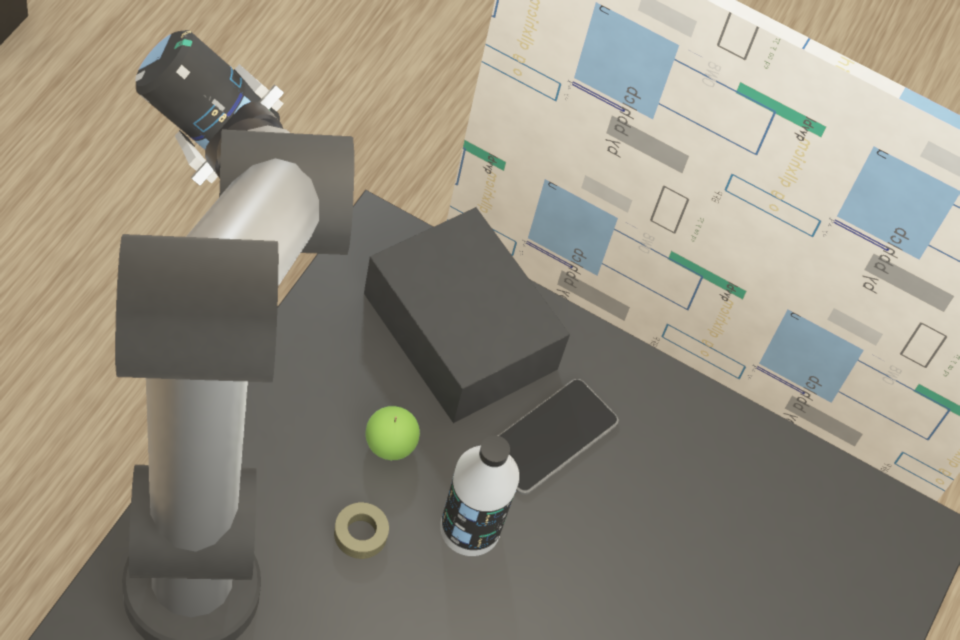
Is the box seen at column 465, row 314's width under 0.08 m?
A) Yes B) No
B)
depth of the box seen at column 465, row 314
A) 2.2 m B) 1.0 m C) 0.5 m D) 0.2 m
A)
